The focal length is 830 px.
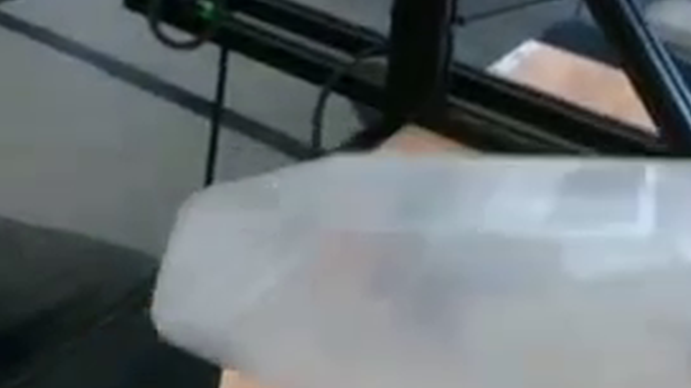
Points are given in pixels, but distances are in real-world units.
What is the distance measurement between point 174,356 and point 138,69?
2413mm

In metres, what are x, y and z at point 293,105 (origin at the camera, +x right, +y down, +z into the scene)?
(-0.132, -0.238, 2.278)

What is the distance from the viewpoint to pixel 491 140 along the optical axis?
1.804ft

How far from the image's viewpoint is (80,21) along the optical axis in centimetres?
265.4

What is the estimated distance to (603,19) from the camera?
1.514ft

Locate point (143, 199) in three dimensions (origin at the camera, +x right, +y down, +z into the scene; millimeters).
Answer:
(-441, 12, 1913)

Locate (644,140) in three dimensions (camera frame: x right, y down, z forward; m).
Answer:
(0.201, -0.036, 0.540)

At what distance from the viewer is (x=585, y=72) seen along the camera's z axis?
25.60 inches

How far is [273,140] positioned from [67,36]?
81.7 cm

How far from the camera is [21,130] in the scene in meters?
2.132

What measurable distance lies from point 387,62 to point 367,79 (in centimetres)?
3.2

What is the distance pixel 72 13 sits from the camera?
2686 mm

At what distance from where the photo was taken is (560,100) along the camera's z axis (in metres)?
0.581

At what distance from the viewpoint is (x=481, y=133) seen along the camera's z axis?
1.815ft

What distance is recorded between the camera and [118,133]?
2140 millimetres
